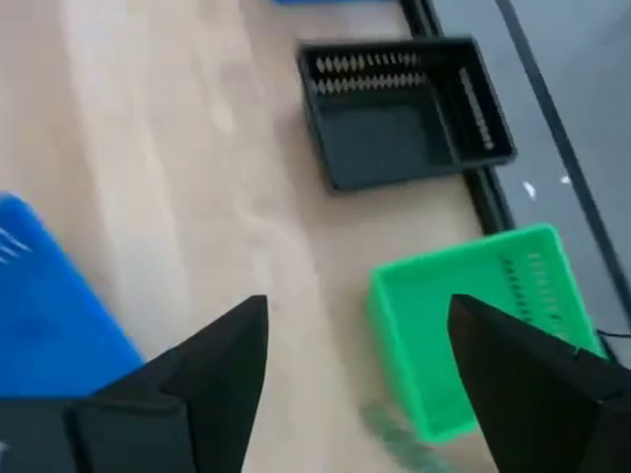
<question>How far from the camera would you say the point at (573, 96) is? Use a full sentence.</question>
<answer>From where the picture was taken, the point at (573, 96) is about 1620 millimetres away.</answer>
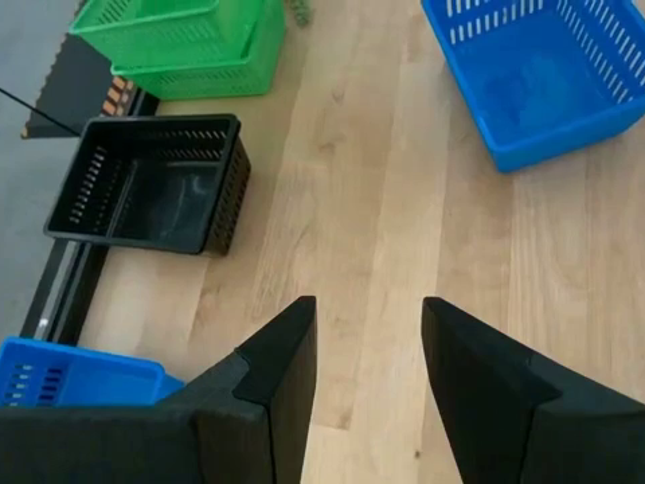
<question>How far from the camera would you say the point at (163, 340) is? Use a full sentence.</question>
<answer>From where the picture was taken, the point at (163, 340) is about 354 millimetres away.</answer>
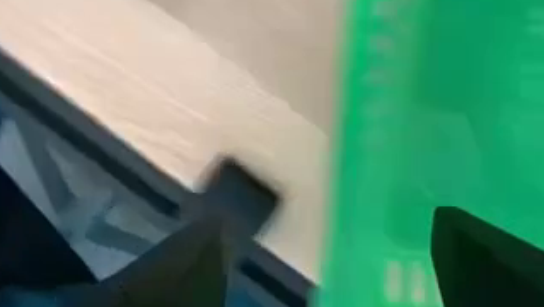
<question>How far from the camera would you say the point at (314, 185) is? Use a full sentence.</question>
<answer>From where the picture was taken, the point at (314, 185) is about 185 millimetres away.</answer>
